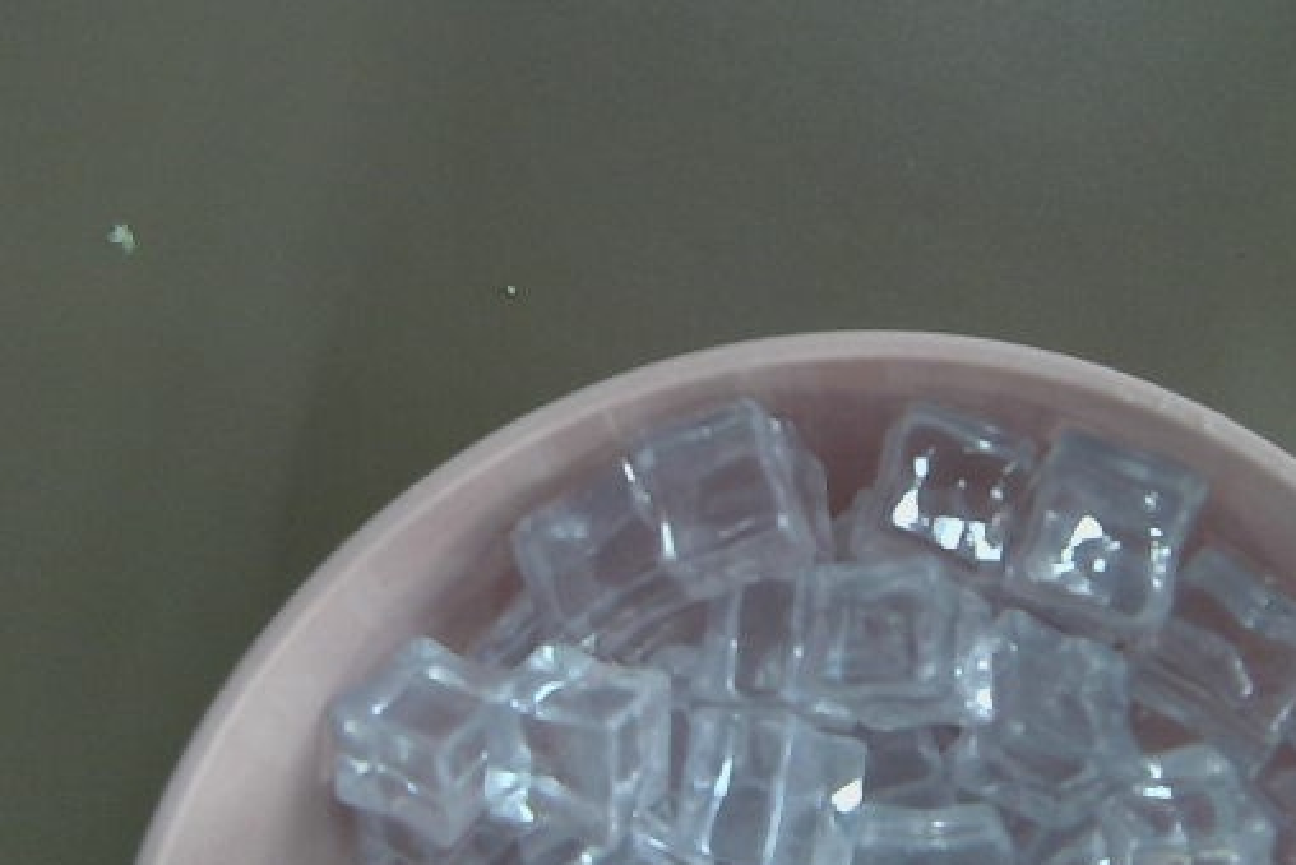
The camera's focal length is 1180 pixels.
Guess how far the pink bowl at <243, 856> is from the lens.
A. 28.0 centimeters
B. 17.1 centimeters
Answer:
B
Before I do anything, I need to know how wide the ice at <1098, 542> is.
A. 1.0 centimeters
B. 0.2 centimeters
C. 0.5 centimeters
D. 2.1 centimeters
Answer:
D
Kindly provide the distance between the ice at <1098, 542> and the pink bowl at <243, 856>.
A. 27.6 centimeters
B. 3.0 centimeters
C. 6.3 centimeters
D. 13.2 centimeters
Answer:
D
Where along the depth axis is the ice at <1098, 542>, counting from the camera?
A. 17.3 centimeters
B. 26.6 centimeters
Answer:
A
